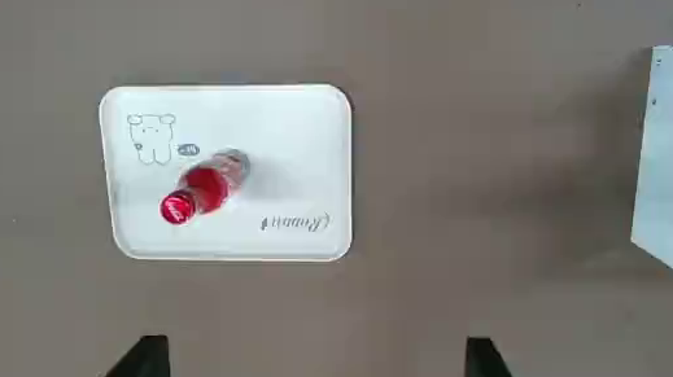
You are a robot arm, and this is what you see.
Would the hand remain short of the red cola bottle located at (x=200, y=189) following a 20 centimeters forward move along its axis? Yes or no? Yes
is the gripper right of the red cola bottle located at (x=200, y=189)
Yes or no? Yes
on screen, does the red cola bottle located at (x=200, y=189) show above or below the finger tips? Above
